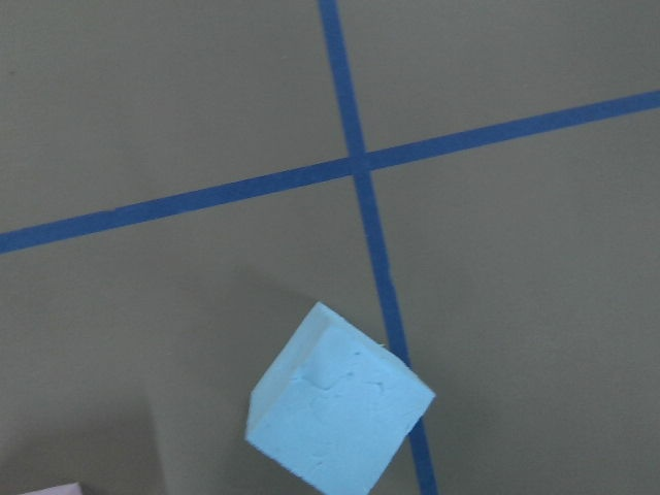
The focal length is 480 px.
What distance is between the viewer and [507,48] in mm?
268

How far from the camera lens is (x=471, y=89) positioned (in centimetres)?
26.7

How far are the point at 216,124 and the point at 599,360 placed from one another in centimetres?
25.8

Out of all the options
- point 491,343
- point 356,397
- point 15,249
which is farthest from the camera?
point 491,343

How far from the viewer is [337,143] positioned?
0.856 ft

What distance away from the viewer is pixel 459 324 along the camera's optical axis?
27.3 centimetres

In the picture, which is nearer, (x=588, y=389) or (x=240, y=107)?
(x=240, y=107)

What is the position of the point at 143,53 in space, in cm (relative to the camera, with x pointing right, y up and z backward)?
(-9.7, 10.2, -24.8)

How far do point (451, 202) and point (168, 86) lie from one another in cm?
16.5

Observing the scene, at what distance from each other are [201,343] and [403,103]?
17.1 cm

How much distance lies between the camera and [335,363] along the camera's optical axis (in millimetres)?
204

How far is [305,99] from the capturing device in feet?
0.846

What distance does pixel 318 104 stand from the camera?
0.259 meters

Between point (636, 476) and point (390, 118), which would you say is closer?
point (390, 118)

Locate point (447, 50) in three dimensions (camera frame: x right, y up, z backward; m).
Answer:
(0.065, 0.110, -0.265)

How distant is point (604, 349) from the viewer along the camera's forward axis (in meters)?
0.283

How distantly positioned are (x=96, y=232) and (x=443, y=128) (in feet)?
0.641

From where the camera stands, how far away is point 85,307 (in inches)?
9.90

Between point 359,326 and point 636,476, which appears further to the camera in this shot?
point 636,476

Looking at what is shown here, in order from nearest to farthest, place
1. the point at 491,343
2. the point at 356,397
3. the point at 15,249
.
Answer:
1. the point at 356,397
2. the point at 15,249
3. the point at 491,343

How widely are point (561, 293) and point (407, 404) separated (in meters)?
0.130

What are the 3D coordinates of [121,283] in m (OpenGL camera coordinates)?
(-0.110, -0.018, -0.253)

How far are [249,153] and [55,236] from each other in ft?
0.359
